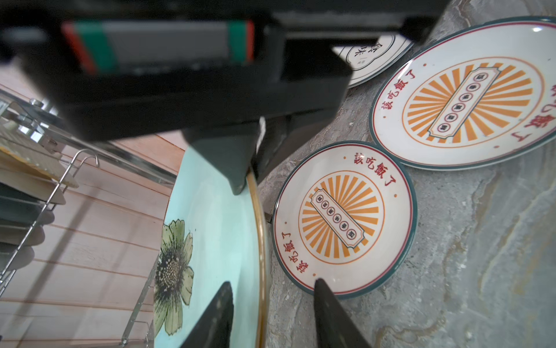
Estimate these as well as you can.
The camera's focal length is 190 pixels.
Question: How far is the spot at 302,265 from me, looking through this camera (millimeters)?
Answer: Approximately 269 mm.

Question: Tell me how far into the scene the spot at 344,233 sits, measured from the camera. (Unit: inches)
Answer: Somewhere near 10 in.

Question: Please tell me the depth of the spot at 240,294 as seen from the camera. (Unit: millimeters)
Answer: Roughly 101 mm.

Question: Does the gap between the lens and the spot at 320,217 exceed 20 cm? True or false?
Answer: True

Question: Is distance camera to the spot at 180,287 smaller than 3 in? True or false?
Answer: False

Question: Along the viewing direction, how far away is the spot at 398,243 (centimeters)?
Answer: Depth: 20 cm.

